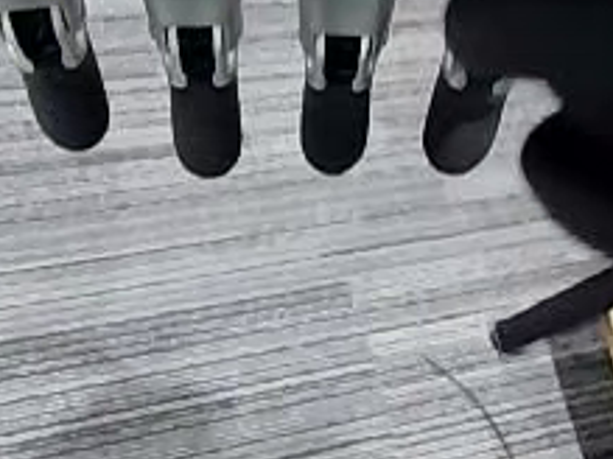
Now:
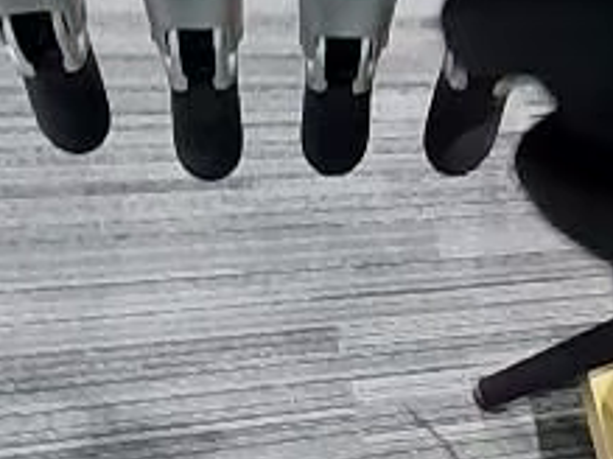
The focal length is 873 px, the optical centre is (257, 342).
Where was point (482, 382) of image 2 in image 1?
[499, 326]
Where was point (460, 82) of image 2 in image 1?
on the gripper
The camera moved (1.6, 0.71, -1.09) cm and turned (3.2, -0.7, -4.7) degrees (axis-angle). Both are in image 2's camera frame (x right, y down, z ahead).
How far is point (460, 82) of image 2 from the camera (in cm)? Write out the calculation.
Same point in image 1: it moves with the camera, so can't triangulate
Depth ≈ 17.1 cm
